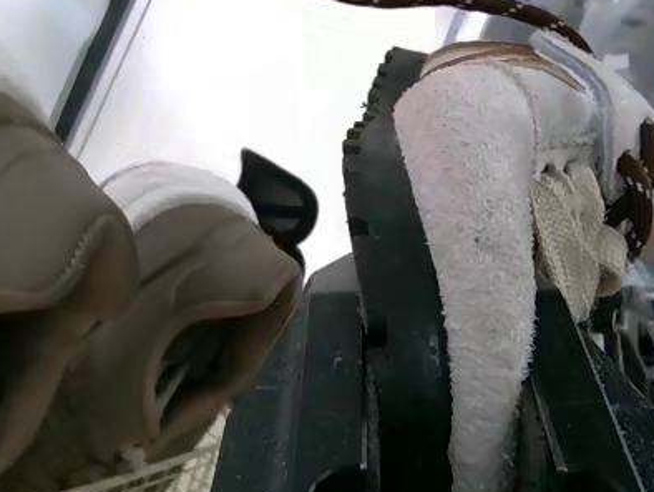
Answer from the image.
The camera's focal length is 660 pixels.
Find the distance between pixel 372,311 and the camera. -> 6.8 cm
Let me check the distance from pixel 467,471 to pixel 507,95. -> 4.8 cm
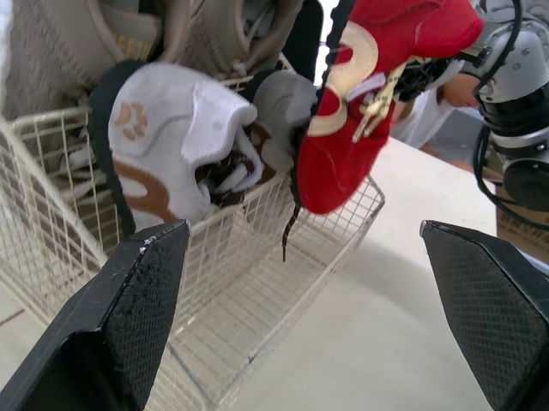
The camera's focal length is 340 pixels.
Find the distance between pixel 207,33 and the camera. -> 23.1 cm
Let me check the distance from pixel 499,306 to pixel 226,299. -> 27.9 cm
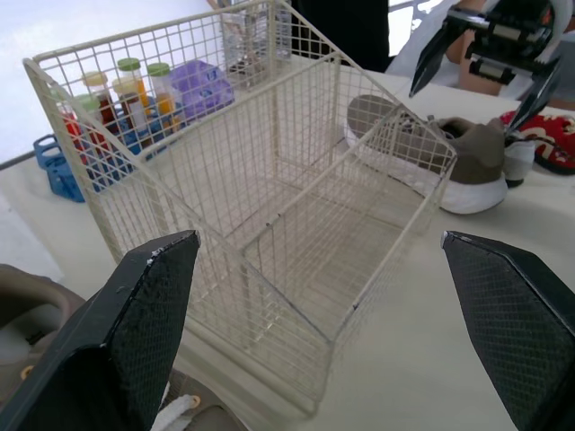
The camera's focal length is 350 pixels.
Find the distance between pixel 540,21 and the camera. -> 27.6 cm
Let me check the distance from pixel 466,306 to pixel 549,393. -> 3.0 cm
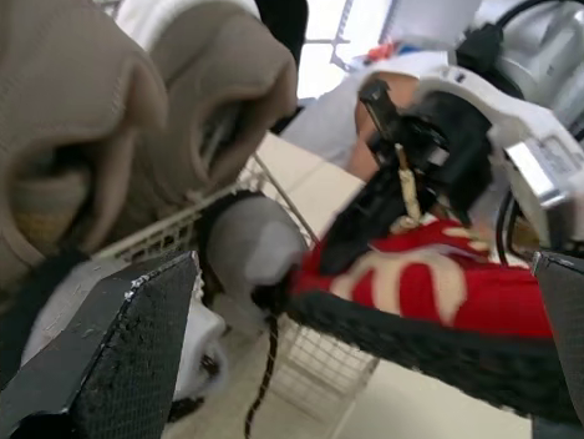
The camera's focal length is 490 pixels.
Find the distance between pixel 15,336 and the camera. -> 16.6 cm
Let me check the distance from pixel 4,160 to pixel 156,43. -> 12.8 cm
